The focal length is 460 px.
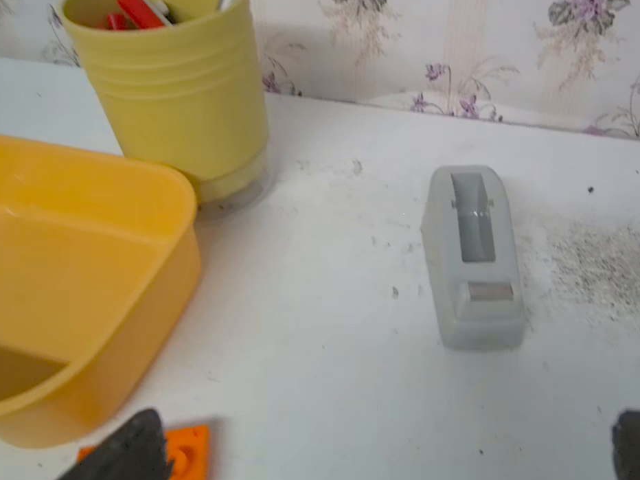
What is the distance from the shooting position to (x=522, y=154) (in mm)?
404

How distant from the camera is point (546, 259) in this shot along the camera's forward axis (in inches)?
13.00

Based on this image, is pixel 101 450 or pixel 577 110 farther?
pixel 577 110

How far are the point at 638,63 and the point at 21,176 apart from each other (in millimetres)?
541

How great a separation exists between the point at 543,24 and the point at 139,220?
389mm

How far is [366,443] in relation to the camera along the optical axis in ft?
0.88

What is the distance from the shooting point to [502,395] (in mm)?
275

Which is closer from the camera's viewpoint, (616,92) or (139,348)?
(139,348)

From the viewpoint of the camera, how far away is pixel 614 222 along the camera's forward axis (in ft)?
1.13

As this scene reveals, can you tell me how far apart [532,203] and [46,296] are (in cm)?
36.4

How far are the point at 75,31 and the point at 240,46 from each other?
9.1cm

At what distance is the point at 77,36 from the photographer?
278 mm

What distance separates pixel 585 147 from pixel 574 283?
0.16 m

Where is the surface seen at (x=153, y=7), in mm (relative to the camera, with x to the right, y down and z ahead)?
(-118, -159, 334)

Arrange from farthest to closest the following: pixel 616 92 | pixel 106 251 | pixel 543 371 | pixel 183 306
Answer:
pixel 616 92 > pixel 106 251 > pixel 183 306 > pixel 543 371

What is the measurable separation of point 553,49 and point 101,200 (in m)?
0.41

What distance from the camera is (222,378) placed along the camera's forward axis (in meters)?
0.30

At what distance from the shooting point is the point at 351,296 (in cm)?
32.8

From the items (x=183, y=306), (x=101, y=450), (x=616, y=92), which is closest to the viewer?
(x=101, y=450)

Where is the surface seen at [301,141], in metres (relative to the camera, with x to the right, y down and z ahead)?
(-0.015, -0.090, 0.444)

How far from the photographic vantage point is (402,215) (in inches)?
14.57

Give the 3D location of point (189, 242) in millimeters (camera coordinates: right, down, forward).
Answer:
(-79, -1, 307)

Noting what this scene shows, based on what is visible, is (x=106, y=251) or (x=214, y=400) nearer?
(x=214, y=400)
